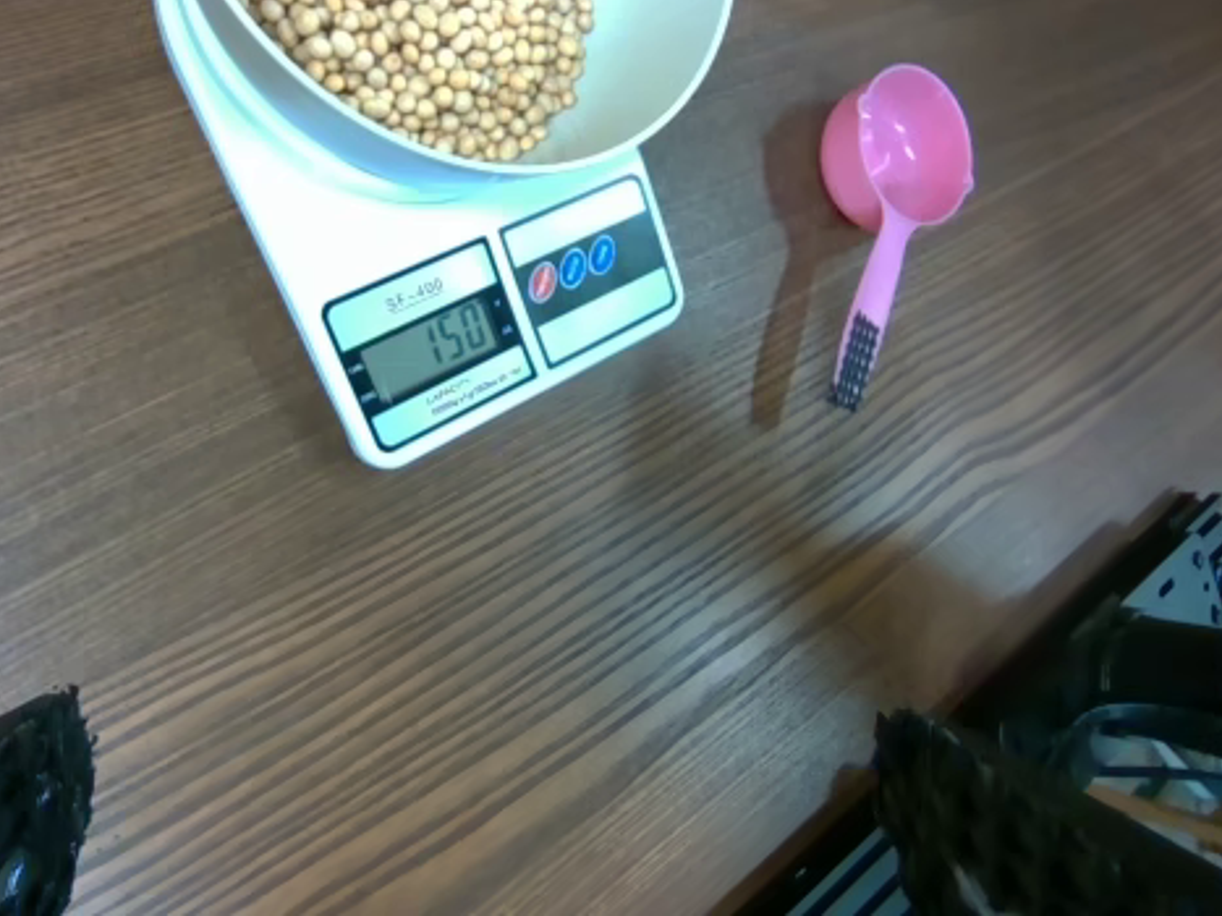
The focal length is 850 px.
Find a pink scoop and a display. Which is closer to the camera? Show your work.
Pink scoop: pixel (896, 140), depth ≈ 40.8 cm
Display: pixel (446, 341), depth ≈ 30.1 cm
Compare the depths: 30.1 < 40.8
Closer: display
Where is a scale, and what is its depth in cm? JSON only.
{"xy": [464, 291], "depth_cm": 30.2}
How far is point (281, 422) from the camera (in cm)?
29.4
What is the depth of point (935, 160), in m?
0.406
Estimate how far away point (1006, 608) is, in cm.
45.5
